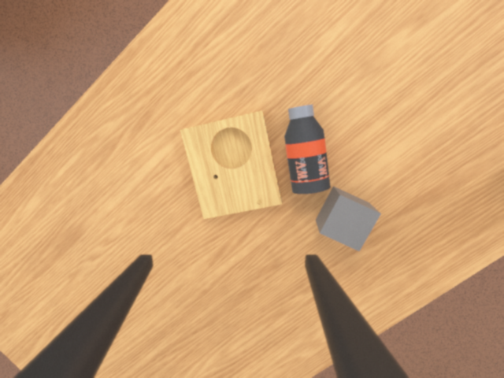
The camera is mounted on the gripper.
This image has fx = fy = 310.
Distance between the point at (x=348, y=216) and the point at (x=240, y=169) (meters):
0.146
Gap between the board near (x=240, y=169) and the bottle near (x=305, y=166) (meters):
0.017
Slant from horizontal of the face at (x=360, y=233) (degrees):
0
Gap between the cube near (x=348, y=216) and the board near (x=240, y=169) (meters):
0.052
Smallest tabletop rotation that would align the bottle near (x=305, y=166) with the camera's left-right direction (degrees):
81
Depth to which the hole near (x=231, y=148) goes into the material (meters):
0.015
